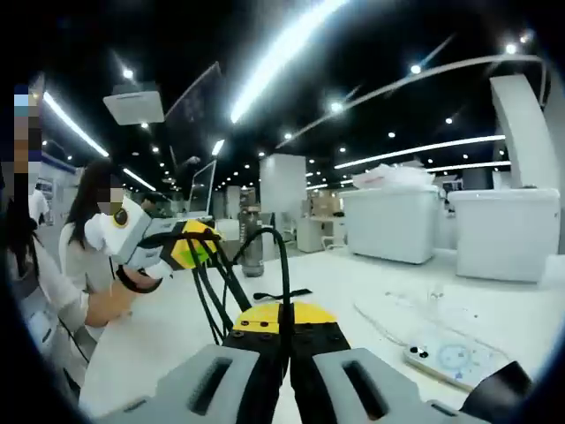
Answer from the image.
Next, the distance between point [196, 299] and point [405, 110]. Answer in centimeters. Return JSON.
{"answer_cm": 430.4}
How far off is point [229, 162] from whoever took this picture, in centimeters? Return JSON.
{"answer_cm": 552.7}
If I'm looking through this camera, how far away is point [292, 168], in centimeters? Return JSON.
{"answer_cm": 538.2}
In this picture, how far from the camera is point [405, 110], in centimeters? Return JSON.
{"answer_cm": 292.2}
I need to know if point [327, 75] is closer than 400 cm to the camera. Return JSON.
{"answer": true}
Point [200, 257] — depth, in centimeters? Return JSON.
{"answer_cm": 16.1}
